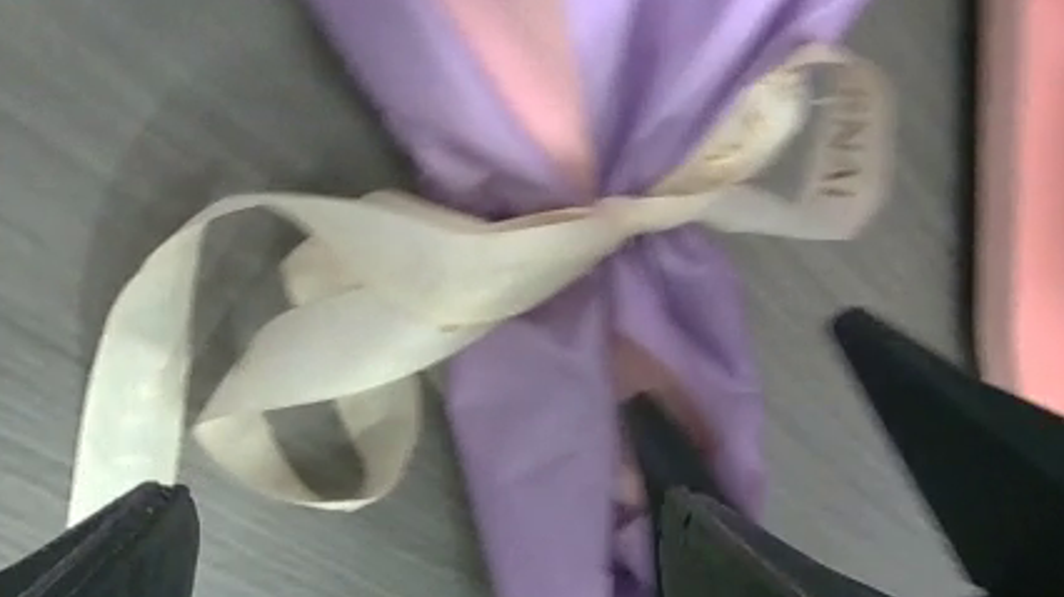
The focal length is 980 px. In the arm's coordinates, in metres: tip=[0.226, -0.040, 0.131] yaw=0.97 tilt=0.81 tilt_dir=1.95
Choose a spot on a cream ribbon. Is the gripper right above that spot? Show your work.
Cream ribbon: at (398, 278)
Spot straight below the gripper: (210, 379)
Gap right in the image: about 0.033 m
Gap up in the image: about 0.026 m
Image right, in the arm's axes = (cos(yaw), sin(yaw)) = (cos(0.97), sin(0.97)) = (0.565, 0.825)
Image up, in the arm's axes = (-sin(yaw), cos(yaw)) = (-0.825, 0.565)
Move = gap right * image right + gap up * image up = 0.033 * (0.565, 0.825) + 0.026 * (-0.825, 0.565) = (-0.003, 0.042) m
New position = tip + move = (0.226, -0.040) + (-0.003, 0.042) = (0.223, 0.002) m
Distance to move = sqrt((-0.003)^2 + 0.042^2) = 0.042 m
Lined up (within 0.02 m)? 0.042 >= 0.02, so no
